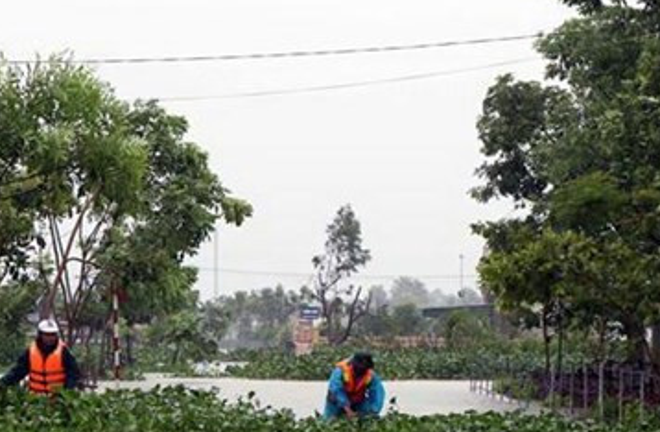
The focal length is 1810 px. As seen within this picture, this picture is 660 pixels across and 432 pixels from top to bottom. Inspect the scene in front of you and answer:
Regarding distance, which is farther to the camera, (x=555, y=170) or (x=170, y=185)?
(x=170, y=185)

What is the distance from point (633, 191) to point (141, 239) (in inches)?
631

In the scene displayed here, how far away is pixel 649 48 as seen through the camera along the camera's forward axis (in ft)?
105

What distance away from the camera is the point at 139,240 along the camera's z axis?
4688 centimetres

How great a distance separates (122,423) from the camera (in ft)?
76.6

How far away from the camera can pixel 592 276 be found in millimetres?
34627

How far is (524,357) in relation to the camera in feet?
224

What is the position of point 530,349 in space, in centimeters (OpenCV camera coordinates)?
(844, 565, 7649)

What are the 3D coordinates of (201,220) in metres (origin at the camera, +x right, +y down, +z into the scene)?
(-3.31, 0.12, 46.58)

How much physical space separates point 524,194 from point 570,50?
12.0 metres

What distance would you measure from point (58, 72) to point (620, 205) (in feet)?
39.2

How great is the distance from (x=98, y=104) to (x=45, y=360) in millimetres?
6817

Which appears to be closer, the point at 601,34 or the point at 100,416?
the point at 100,416

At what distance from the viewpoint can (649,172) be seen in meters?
33.1

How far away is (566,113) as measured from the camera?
44.2 m

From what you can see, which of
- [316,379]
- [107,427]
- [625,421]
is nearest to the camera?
[107,427]

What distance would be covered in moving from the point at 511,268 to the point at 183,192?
12635mm

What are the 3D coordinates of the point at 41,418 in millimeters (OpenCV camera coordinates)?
(-3693, 2584, 22944)

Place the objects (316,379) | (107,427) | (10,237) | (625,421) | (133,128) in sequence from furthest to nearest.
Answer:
1. (316,379)
2. (133,128)
3. (10,237)
4. (625,421)
5. (107,427)

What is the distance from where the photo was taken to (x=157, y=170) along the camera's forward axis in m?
47.1

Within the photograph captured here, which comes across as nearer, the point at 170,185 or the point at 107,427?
the point at 107,427

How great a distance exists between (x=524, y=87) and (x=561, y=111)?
3.71 m

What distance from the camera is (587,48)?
1463 inches
